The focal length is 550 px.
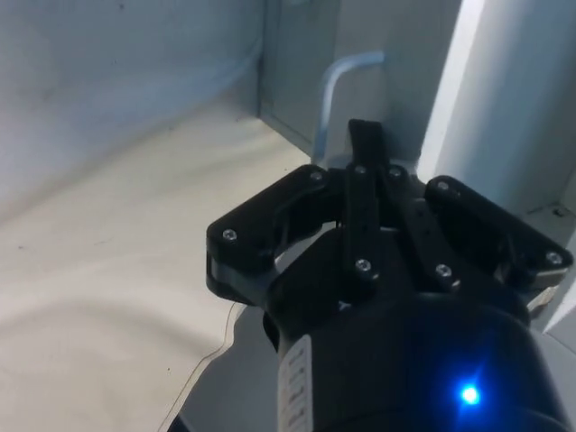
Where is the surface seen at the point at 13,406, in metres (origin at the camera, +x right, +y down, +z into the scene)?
(-0.291, 0.202, 0.583)

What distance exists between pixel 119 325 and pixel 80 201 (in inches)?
7.25

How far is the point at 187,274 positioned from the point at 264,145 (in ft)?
0.585

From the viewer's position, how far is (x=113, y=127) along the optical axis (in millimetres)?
474

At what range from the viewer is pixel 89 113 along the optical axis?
453mm

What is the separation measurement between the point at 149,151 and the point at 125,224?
81 millimetres

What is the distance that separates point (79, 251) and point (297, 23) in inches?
11.43

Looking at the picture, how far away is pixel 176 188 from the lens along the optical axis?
561 millimetres

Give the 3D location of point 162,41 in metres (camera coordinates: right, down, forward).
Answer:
(-0.103, -0.144, 0.461)

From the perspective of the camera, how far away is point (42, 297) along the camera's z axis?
528mm

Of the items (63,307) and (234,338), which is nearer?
(63,307)

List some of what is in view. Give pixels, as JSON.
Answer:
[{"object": "pale handle", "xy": [329, 88]}]

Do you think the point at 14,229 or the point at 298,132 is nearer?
the point at 14,229

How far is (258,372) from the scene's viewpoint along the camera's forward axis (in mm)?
1410

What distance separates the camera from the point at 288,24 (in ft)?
1.594

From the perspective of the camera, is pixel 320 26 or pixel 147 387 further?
pixel 147 387

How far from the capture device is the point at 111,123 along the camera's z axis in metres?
0.471

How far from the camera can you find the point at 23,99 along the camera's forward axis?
0.413m
